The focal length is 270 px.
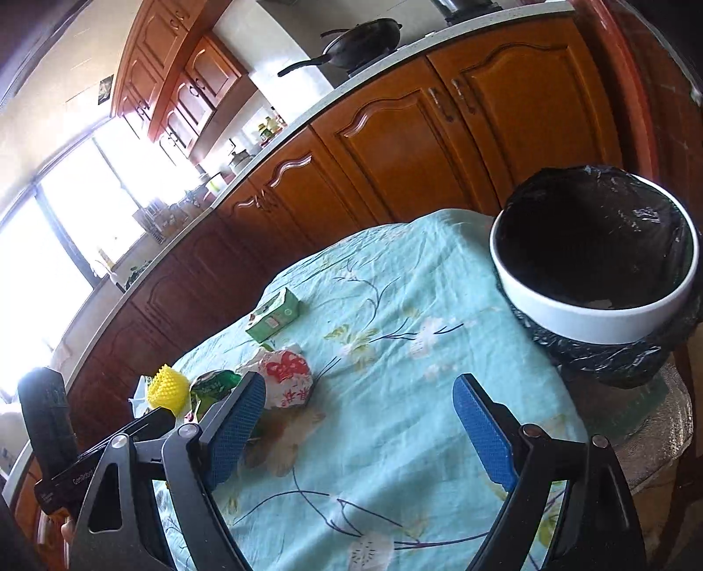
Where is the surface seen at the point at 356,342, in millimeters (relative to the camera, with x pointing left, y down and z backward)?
(1, 42, -276)

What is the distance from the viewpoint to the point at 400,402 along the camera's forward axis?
0.194 m

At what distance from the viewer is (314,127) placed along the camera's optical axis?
79.0 centimetres

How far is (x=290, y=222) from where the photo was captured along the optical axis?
4.011ft

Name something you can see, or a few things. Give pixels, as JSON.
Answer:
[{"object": "black liner", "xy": [593, 264]}]

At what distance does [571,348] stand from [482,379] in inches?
2.70

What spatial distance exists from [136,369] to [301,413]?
1359 millimetres

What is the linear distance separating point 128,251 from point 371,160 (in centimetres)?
165.2

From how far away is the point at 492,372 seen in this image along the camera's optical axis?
16.5cm

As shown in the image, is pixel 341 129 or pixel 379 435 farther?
pixel 341 129

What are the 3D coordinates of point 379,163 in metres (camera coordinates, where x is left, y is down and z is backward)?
(-0.075, -0.462, -0.819)

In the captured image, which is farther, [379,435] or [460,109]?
[460,109]

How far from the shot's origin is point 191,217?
159.8 cm

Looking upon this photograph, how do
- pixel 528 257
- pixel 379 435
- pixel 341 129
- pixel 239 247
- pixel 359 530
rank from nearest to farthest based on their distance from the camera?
1. pixel 359 530
2. pixel 379 435
3. pixel 528 257
4. pixel 341 129
5. pixel 239 247

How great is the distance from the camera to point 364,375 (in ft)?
0.777

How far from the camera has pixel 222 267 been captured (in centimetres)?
144.8

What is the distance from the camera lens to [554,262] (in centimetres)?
23.7

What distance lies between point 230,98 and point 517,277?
1.711m
